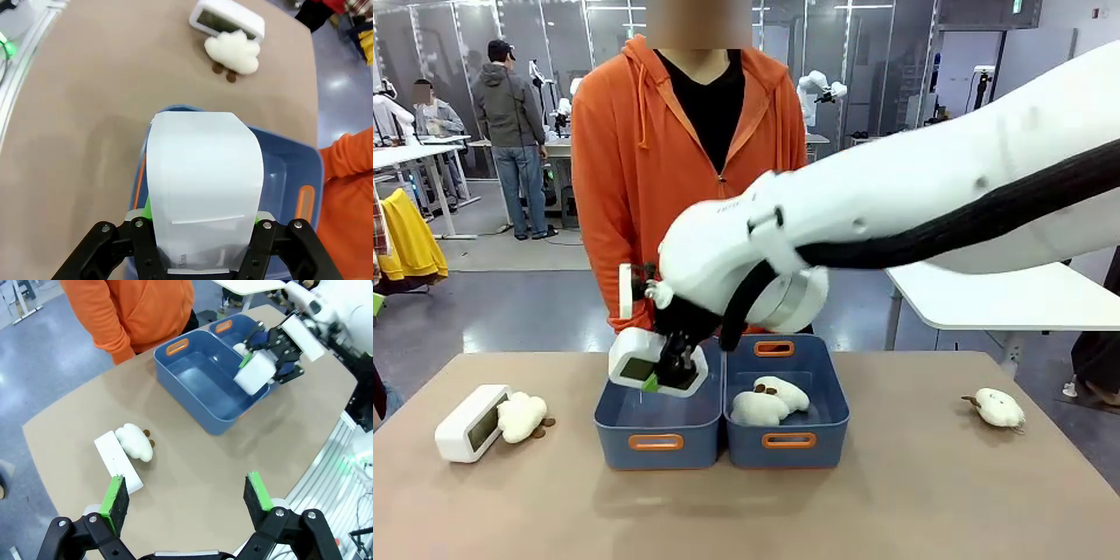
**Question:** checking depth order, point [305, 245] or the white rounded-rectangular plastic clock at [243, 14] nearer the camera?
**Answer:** point [305, 245]

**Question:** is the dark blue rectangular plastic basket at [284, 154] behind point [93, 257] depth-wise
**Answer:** Yes

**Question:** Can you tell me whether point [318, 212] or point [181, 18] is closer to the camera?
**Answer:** point [318, 212]

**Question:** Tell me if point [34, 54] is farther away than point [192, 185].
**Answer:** Yes

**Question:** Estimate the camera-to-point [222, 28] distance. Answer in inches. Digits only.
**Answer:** 13.5

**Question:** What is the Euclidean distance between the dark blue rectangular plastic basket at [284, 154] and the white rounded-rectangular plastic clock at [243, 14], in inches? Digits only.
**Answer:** 10.3

